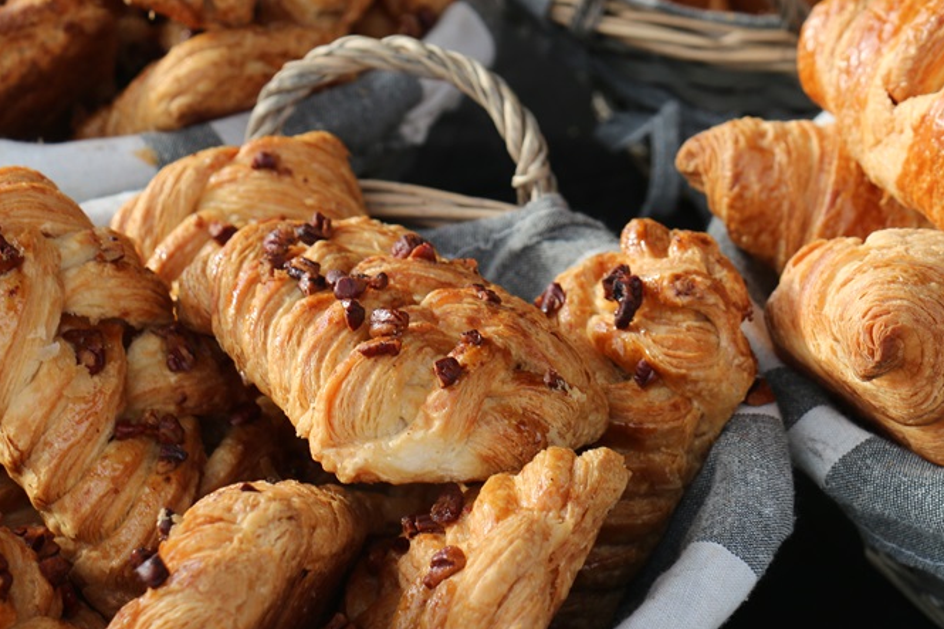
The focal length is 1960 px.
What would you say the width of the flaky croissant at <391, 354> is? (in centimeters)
~5.9 centimeters.
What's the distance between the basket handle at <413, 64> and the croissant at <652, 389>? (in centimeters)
~14.4 centimeters.
